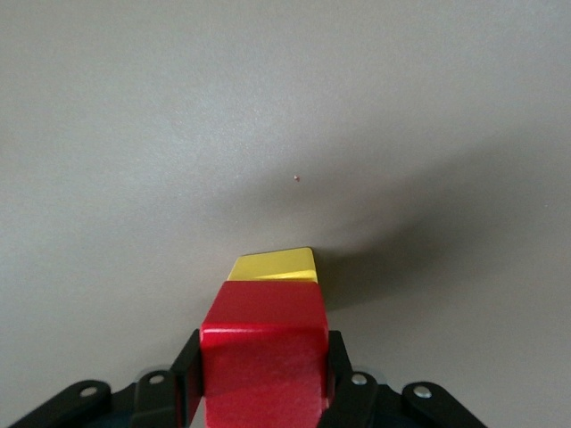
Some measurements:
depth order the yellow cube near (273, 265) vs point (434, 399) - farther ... yellow cube near (273, 265)
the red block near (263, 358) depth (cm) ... 13.3
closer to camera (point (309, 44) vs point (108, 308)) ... point (309, 44)
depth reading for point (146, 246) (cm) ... 22.6
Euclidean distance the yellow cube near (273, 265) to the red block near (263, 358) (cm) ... 7.4
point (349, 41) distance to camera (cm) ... 20.3
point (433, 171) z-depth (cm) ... 21.8
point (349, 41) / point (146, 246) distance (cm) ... 18.0
